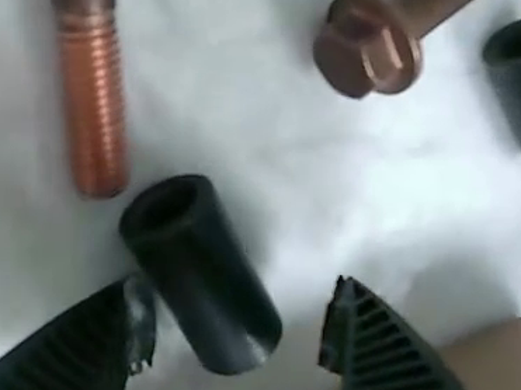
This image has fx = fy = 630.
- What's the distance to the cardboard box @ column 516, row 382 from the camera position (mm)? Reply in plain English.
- The distance from the camera to the cardboard box @ column 516, row 382 is 146 mm.
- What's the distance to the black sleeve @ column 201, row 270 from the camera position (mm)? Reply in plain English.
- The distance from the camera to the black sleeve @ column 201, row 270 is 111 mm.
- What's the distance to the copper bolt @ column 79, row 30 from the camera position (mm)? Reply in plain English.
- The distance from the camera to the copper bolt @ column 79, row 30 is 97 mm.
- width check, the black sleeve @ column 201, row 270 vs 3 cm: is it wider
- No
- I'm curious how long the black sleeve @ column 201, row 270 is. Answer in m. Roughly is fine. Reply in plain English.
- The longest measurement of the black sleeve @ column 201, row 270 is around 0.04 m.
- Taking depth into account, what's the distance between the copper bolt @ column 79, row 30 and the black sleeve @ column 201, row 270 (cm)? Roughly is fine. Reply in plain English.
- A string stretched from the copper bolt @ column 79, row 30 to the black sleeve @ column 201, row 270 would measure 5 cm.
